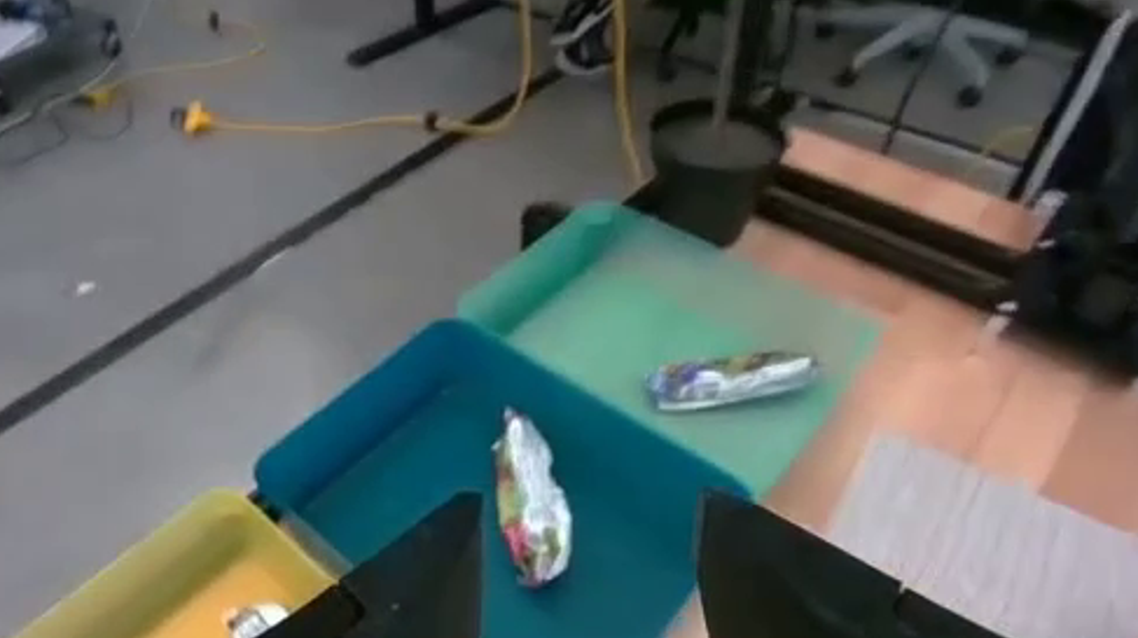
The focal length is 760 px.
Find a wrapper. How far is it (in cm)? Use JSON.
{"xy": [533, 515], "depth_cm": 48.2}
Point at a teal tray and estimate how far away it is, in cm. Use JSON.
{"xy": [622, 297], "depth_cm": 65.9}
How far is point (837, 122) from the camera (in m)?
2.575
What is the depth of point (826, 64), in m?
2.855
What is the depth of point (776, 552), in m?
0.082
